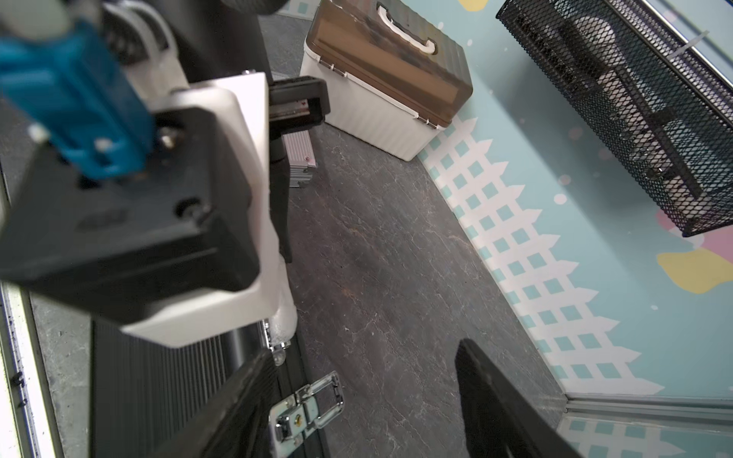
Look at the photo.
Given pixel <604, 50> and pixel <661, 220>, the farther one from the lens is pixel <661, 220>.
For pixel <323, 354> versus pixel <505, 259>, closer to the camera is pixel <323, 354>.
Pixel <564, 258> sits 54.4 centimetres from the camera.
The straight-line distance between pixel <505, 259> and pixel <258, 40> is 68.2 centimetres.
Between pixel <375, 407> and pixel <258, 40>, the one that lies farther from the camera is pixel <375, 407>.
